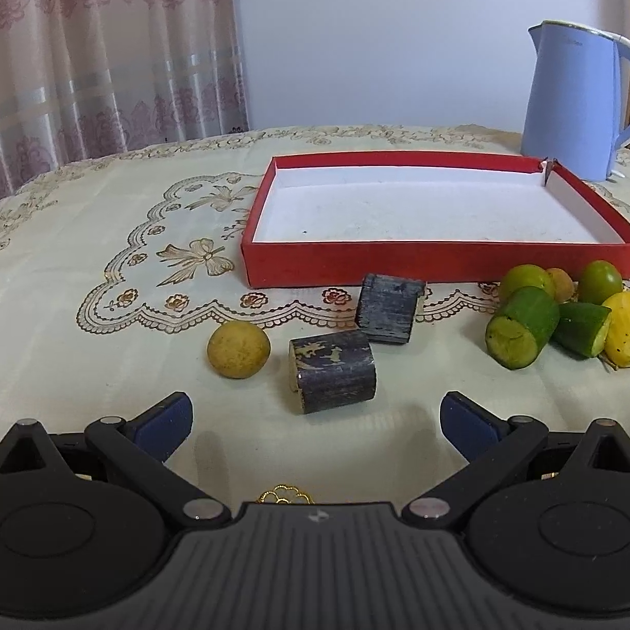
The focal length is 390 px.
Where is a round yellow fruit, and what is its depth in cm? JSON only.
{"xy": [238, 348], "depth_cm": 18.4}
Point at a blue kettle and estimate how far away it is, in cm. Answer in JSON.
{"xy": [578, 99], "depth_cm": 39.0}
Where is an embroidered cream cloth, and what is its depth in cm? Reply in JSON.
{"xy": [62, 269], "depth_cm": 29.8}
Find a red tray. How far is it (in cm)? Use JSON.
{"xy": [439, 262], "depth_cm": 23.8}
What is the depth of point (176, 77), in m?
1.02
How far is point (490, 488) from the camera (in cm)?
6.4
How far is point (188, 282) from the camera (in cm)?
26.6
